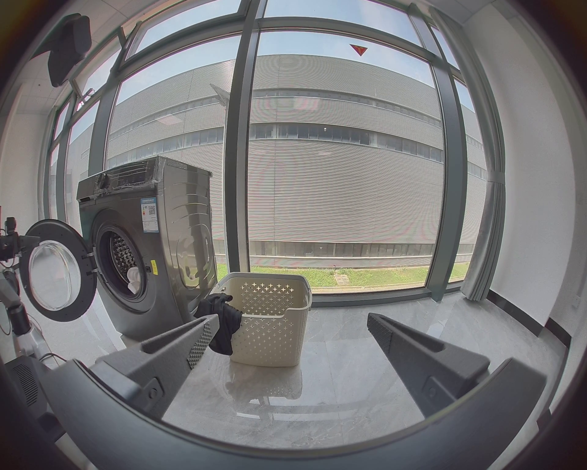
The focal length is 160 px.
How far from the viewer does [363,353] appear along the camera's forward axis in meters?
0.641

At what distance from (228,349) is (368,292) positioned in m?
0.964

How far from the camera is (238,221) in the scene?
816 mm

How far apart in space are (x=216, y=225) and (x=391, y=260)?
1164 millimetres

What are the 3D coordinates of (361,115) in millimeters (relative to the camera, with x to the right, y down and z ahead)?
(390, -675, 728)

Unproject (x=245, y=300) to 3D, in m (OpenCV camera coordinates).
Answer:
(-0.239, 0.329, 0.748)

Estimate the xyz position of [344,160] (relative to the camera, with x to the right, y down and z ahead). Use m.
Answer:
(0.292, -0.414, 0.817)

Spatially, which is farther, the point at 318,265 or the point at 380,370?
the point at 318,265

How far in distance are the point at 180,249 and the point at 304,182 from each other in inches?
26.67

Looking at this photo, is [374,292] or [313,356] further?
[374,292]

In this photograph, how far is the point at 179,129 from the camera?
0.810 m

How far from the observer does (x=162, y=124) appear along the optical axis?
0.796 metres

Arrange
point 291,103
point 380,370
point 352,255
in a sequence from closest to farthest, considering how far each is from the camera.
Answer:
point 380,370
point 291,103
point 352,255

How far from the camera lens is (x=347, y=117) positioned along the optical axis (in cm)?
73.5

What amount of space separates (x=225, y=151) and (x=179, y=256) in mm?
559

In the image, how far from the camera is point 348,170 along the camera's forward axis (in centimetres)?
83.2

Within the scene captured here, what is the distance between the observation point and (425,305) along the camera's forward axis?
92.5cm

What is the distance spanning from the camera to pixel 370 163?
0.816 metres

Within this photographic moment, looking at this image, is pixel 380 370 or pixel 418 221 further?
pixel 418 221

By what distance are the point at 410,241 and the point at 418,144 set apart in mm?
647

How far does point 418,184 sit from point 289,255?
95.9 centimetres

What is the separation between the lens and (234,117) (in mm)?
690

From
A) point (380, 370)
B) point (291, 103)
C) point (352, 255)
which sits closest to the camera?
point (380, 370)
